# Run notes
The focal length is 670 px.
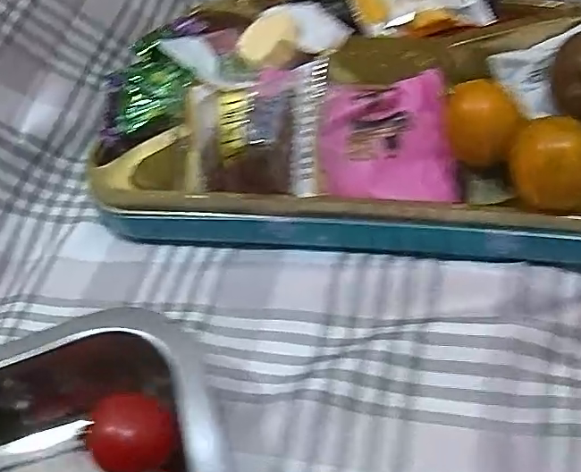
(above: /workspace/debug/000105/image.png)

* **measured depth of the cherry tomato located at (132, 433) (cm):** 23
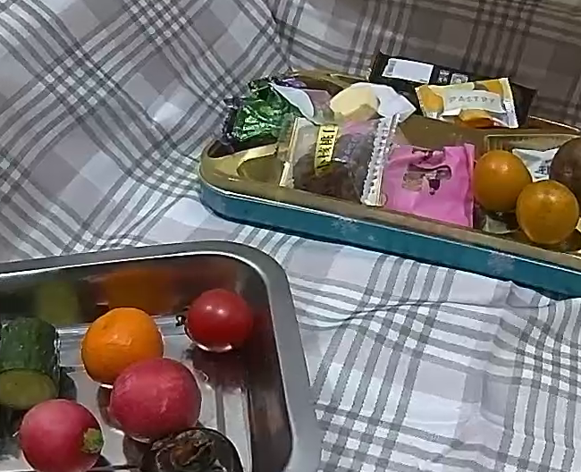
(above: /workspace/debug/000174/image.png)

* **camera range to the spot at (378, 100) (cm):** 49
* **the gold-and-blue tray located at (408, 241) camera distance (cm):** 40
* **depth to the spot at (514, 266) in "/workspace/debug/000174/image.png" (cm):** 38
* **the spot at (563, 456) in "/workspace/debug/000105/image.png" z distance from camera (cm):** 22
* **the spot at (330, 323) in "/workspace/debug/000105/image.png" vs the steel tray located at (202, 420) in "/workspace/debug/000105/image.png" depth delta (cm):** 6
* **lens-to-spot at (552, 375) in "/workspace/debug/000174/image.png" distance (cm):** 33
